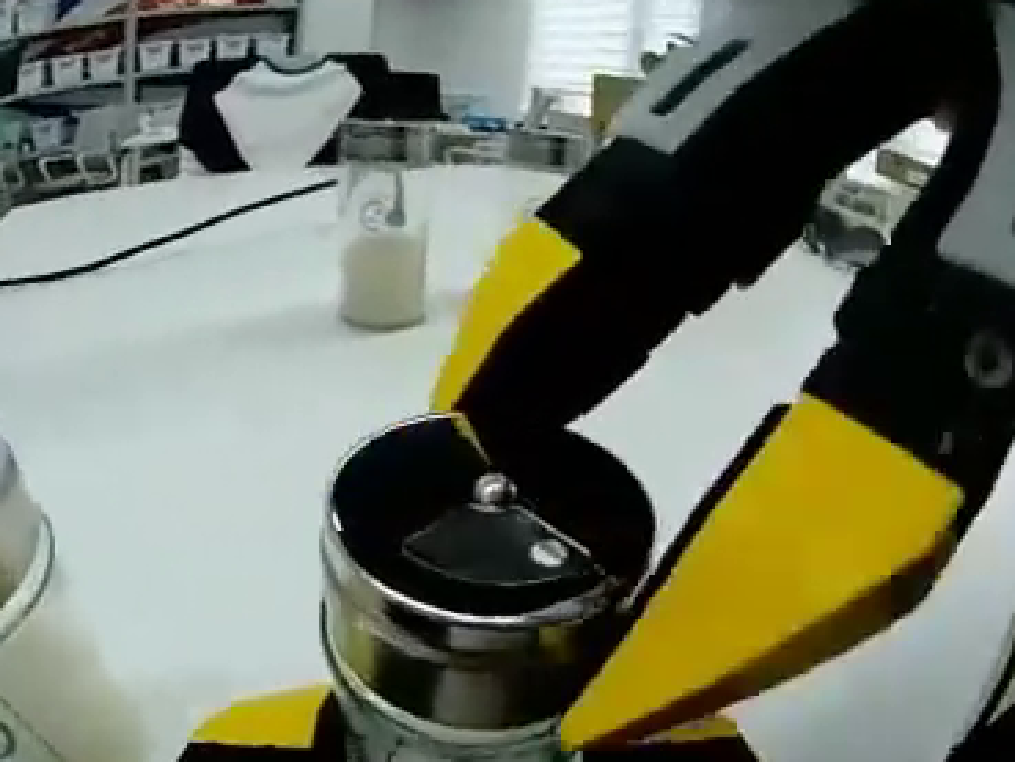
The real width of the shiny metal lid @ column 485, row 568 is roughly 0.036 meters.
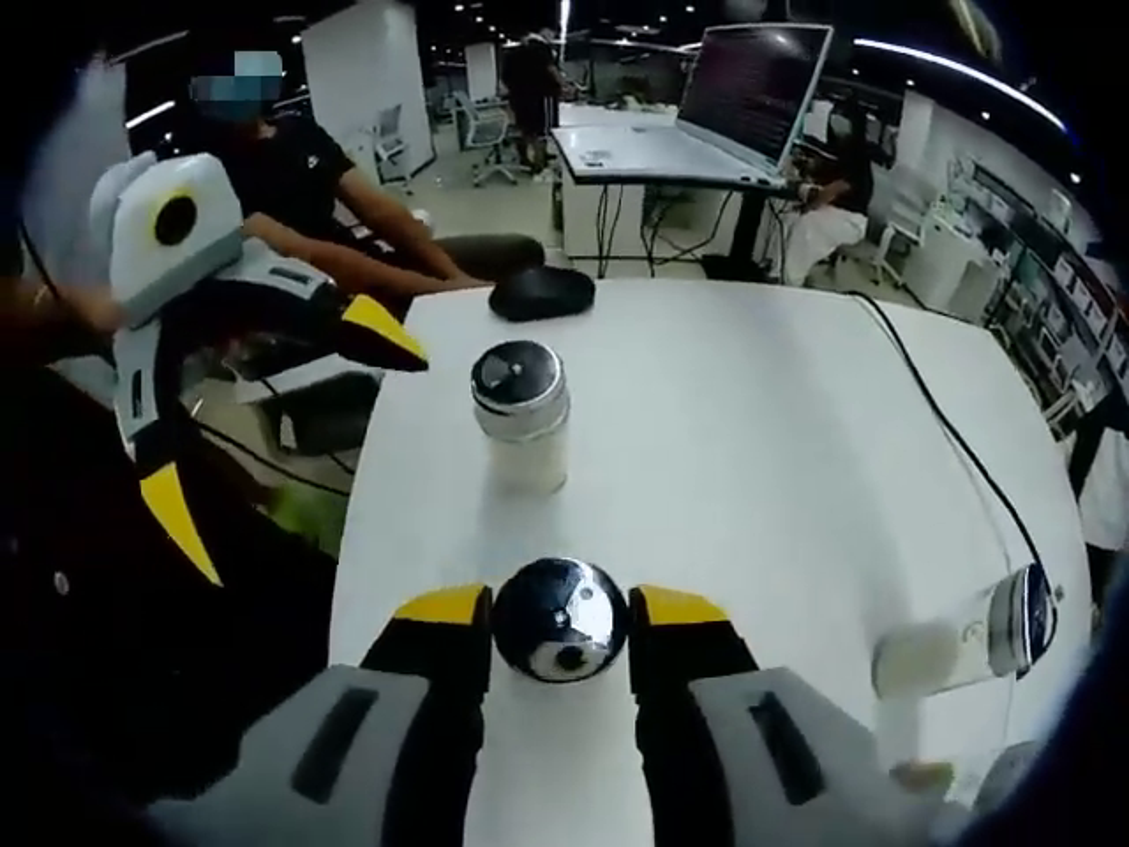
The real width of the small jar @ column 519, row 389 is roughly 0.043 meters.
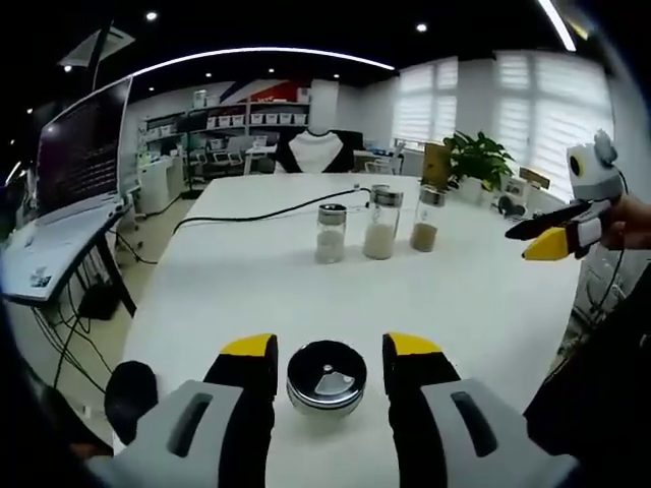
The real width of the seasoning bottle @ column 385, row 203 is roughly 0.045 meters.
